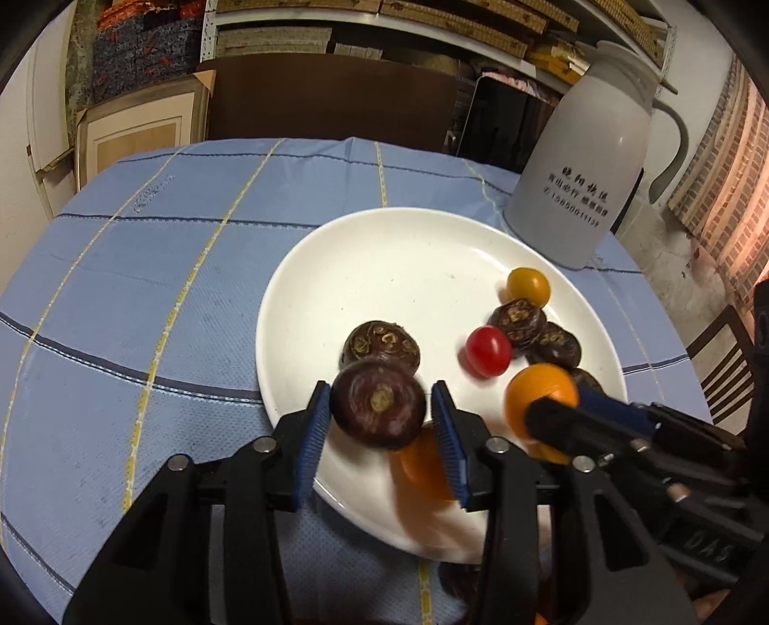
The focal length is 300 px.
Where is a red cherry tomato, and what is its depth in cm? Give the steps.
Pixel: (488, 351)
Endpoints: (472, 368), (505, 335)
Span in the image = √((505 − 472)² + (368 − 335)²) = 47 px
Real span ≈ 2.8 cm
Depth = focal length × real span / span in the image = 300 × 2.8 / 47 = 17.9 cm
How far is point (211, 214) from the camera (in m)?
0.245
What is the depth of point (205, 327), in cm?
17.0
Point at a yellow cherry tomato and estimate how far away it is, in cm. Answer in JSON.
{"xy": [529, 287], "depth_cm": 20.7}
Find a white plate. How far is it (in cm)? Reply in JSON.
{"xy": [385, 250], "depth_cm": 22.7}
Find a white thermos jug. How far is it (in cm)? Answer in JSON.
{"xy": [591, 159], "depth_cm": 22.2}
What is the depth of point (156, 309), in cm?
16.8
